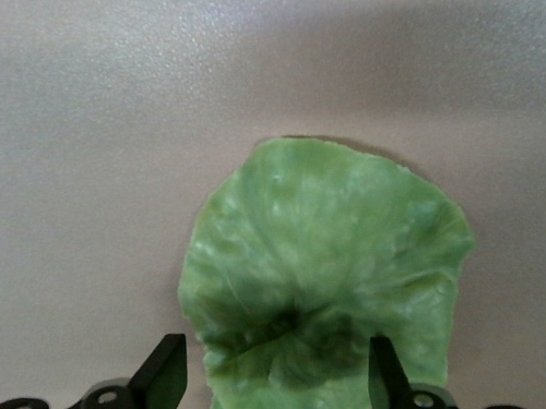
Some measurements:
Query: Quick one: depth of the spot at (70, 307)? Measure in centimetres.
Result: About 17 cm from the camera.
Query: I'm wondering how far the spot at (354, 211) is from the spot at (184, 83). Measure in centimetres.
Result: 7 cm or so.
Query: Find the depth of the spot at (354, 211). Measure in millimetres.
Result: It's 140 mm away.
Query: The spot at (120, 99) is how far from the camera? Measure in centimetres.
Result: The spot at (120, 99) sits about 14 cm away.
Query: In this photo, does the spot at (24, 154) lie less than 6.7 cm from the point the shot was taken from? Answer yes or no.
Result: no
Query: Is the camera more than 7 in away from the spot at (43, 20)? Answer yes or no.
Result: no
